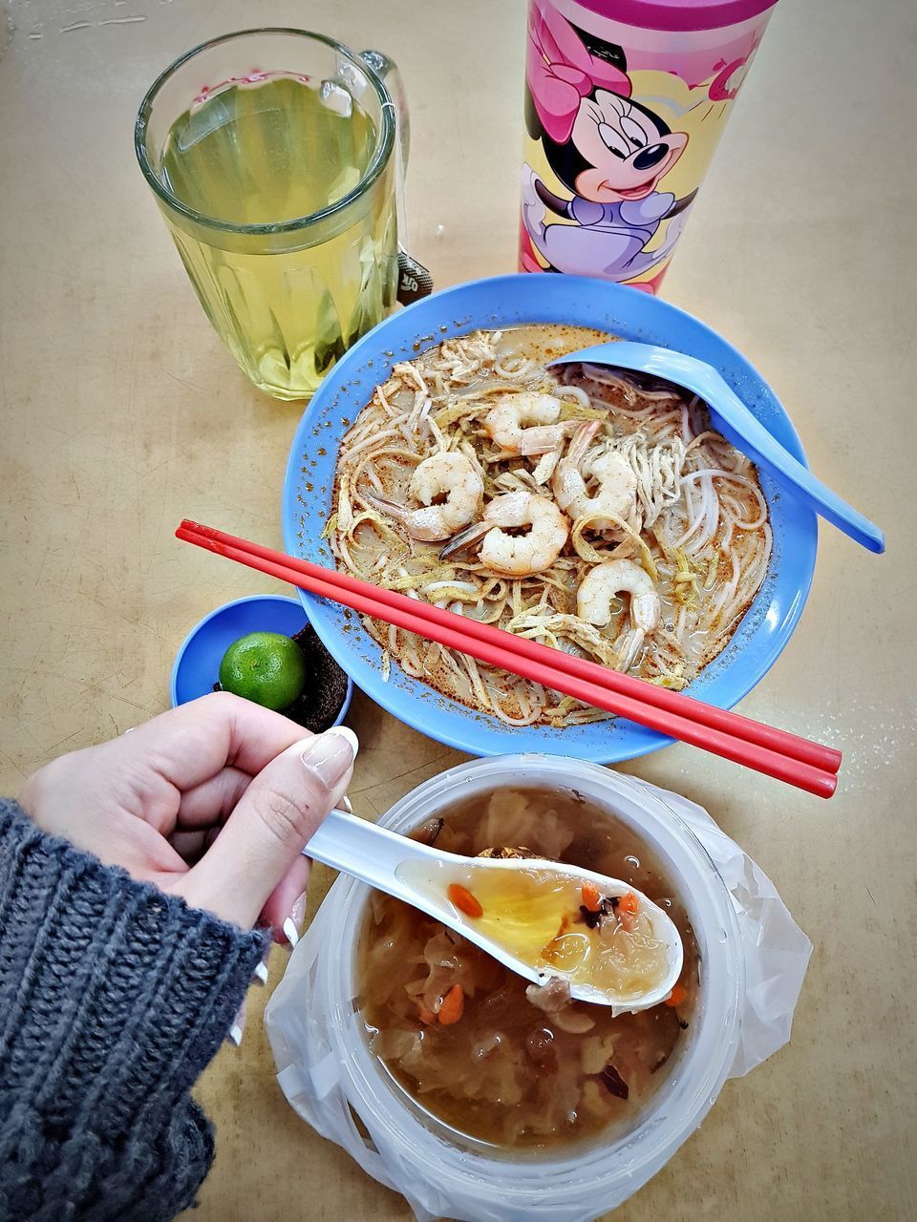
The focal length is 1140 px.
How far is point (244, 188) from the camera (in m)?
0.443
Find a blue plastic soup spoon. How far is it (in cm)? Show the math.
Position in the image: (735, 428)
Edges: (612, 340), (885, 540)
Size in pixels = sqrt((885 - 612)^2 + (540 - 340)^2) = 338 px
True size: about 12.7 cm
Distance from the camera = focal length * true size / size in pixels = 1140 * 12.7 / 338 = 42.8 cm
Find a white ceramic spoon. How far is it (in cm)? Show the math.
Position in the image: (443, 869)
Edges: (314, 836), (677, 972)
Size in pixels = sqrt((677 - 314)^2 + (972 - 836)^2) = 388 px
True size: about 12.5 cm
Distance from the camera = focal length * true size / size in pixels = 1140 * 12.5 / 388 = 36.7 cm
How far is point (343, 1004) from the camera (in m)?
0.367
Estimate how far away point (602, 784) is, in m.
0.385
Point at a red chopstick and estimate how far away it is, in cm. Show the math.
Position in the image: (543, 666)
Edges: (181, 524), (837, 779)
Size in pixels = sqrt((837 - 181)^2 + (779 - 524)^2) = 704 px
True size: about 24.5 cm
Distance from the camera = focal length * true size / size in pixels = 1140 * 24.5 / 704 = 39.7 cm
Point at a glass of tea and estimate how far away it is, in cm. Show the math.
Position in the image: (282, 195)
Edges: (256, 30), (310, 392)
Size in pixels = sqrt((310 - 256)^2 + (392 - 30)^2) = 366 px
True size: about 14.0 cm
Distance from the camera = focal length * true size / size in pixels = 1140 * 14.0 / 366 = 43.6 cm
